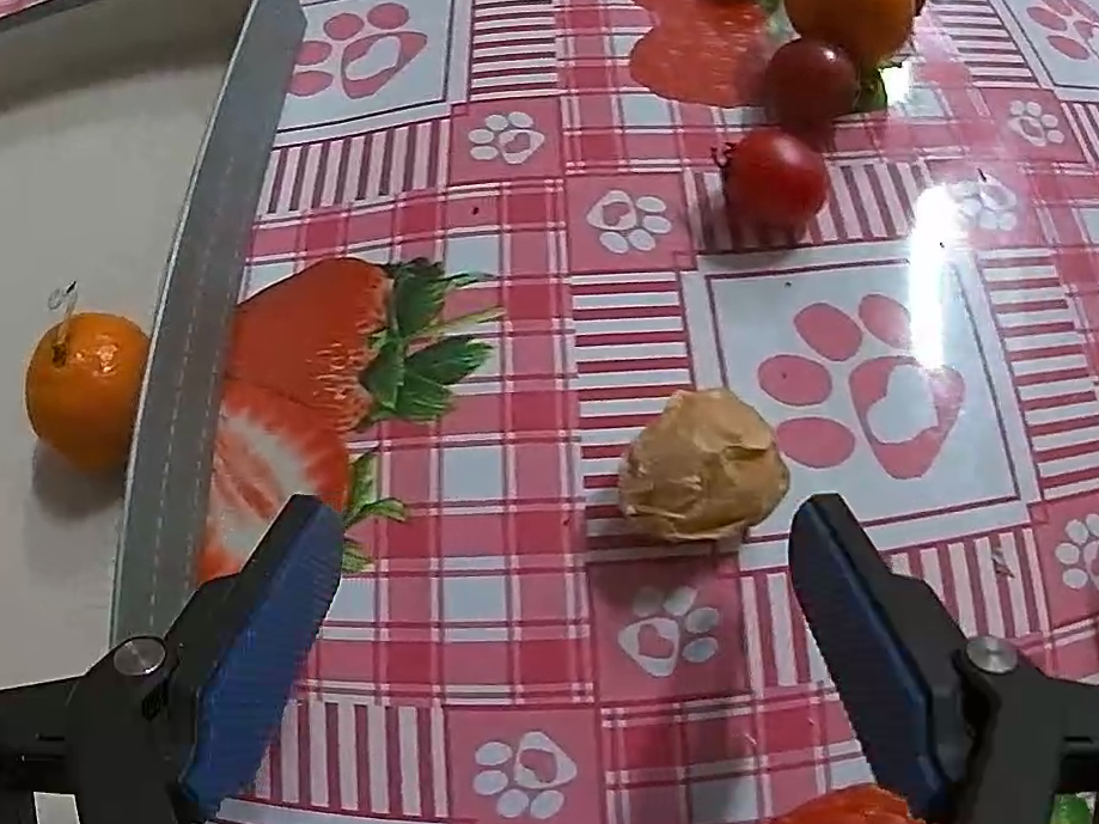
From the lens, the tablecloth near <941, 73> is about 19.3 centimeters away.
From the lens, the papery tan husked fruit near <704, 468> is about 12.3 centimeters away.
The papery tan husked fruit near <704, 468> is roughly 2.7 centimeters across.
